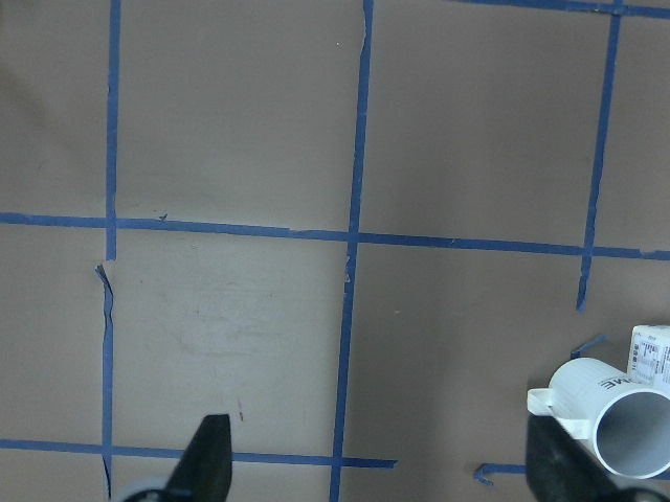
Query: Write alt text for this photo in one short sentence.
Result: A white mug lies on its side near a corner of a grey-brown surface marked with a grid of blue tape.
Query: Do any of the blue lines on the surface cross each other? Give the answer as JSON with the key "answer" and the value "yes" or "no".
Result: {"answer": "yes"}
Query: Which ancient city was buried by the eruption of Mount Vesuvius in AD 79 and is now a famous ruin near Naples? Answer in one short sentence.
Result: Pompeii was buried by the eruption of Mount Vesuvius in AD 79.
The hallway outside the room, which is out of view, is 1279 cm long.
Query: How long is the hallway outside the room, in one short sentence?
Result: The hallway outside the room is 1279 cm long.
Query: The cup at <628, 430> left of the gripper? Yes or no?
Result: No.
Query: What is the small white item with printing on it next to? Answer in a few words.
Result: A white mug
